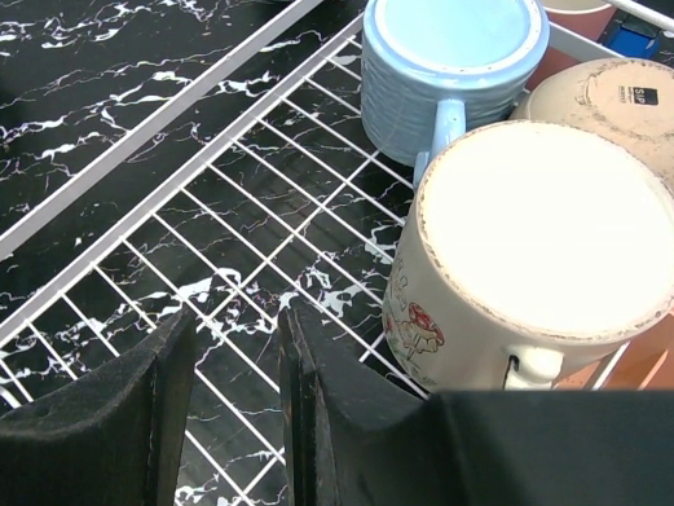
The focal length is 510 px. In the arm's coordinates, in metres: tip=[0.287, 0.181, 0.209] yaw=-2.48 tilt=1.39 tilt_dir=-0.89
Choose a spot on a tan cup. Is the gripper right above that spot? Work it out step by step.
Tan cup: pixel (572, 9)
Spot straight below the gripper: (272, 436)
Error right in the image ~ 0.202 m
Error up in the image ~ 0.233 m
Image right, in the arm's axes = (cos(yaw), sin(yaw)) = (cos(-2.48), sin(-2.48)) = (-0.789, -0.614)
Image up, in the arm's axes = (-sin(yaw), cos(yaw)) = (0.614, -0.789)
Move = error right * image right + error up * image up = 0.202 * (-0.789, -0.614) + 0.233 * (0.614, -0.789) = (-0.016, -0.308) m
Target = tip + move = (0.287, 0.181) + (-0.016, -0.308) = (0.271, -0.127) m
Length of the move = sqrt((-0.016)**2 + (-0.308)**2) = 0.308 m
Lined up (within 0.02 m)? 0.308 >= 0.02, so no
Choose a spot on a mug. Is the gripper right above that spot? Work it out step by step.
Mug: pixel (454, 39)
Spot straight below the gripper: (272, 436)
Error right in the image ~ 0.111 m
Error up in the image ~ 0.181 m
Image right, in the arm's axes = (cos(yaw), sin(yaw)) = (cos(-2.48), sin(-2.48)) = (-0.789, -0.614)
Image up, in the arm's axes = (-sin(yaw), cos(yaw)) = (0.614, -0.789)
Move = error right * image right + error up * image up = 0.111 * (-0.789, -0.614) + 0.181 * (0.614, -0.789) = (0.024, -0.211) m
Target = tip + move = (0.287, 0.181) + (0.024, -0.211) = (0.311, -0.030) m
Length of the move = sqrt(0.024**2 + (-0.211)**2) = 0.212 m
Lined up (within 0.02 m)? 0.212 >= 0.02, so no
